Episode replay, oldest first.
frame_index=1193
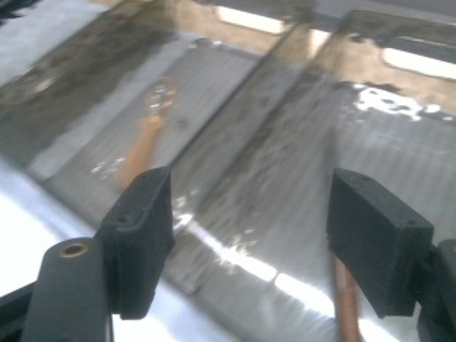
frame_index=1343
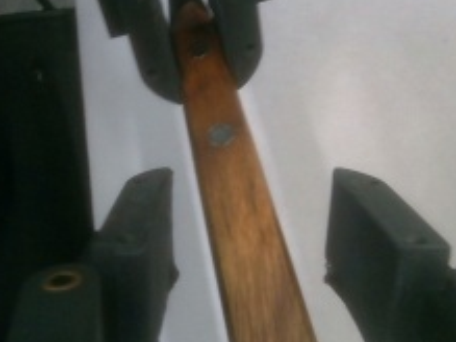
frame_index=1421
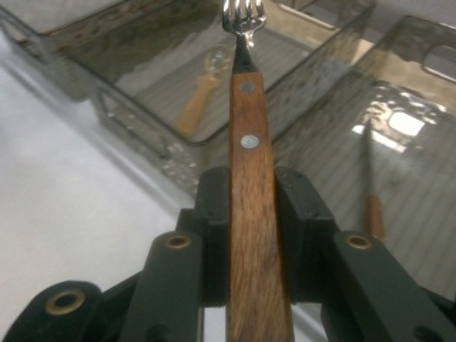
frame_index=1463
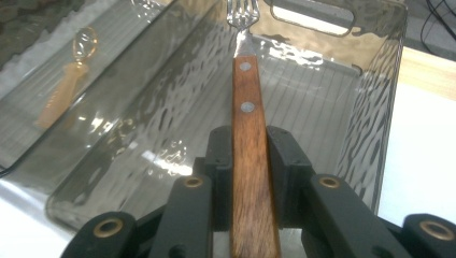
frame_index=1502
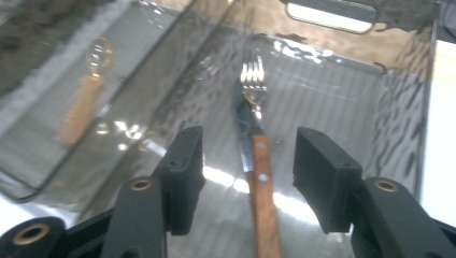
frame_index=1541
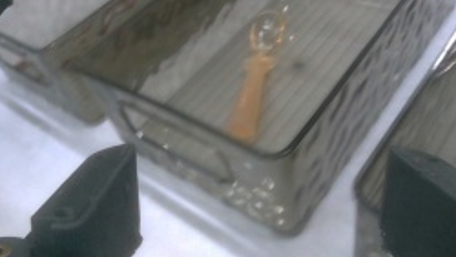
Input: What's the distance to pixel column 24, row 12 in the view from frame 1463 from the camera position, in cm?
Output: Approximately 23.3 cm.
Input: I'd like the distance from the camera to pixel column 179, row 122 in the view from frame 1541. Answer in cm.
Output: The depth is 19.6 cm.
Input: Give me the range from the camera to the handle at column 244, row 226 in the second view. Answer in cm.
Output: About 9.1 cm.
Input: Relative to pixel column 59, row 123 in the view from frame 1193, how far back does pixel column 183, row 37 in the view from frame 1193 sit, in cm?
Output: Pixel column 183, row 37 in the view from frame 1193 sits 7.1 cm further back.
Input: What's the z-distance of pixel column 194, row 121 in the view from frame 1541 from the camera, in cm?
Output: I'd estimate 19.0 cm.
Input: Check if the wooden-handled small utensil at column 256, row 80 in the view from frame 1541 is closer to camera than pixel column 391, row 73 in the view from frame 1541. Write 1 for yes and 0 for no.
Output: 0
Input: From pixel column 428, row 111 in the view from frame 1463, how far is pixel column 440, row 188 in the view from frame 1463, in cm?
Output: ~8.3 cm
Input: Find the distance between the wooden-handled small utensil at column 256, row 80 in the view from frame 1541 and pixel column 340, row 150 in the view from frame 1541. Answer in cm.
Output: About 9.7 cm, straight-line.
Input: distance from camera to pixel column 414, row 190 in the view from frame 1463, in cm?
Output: 20.0 cm, roughly.
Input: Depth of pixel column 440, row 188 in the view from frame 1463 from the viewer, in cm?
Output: I'd estimate 20.2 cm.
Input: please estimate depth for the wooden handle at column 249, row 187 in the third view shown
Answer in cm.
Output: Depth: 8.3 cm.
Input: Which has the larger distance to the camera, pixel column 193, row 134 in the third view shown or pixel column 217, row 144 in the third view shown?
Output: Pixel column 193, row 134 in the third view shown is more distant.
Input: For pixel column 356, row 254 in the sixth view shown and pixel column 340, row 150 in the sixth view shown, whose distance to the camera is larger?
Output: That would be pixel column 340, row 150 in the sixth view shown.
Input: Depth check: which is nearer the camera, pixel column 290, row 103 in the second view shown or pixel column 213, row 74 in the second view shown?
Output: That would be pixel column 213, row 74 in the second view shown.
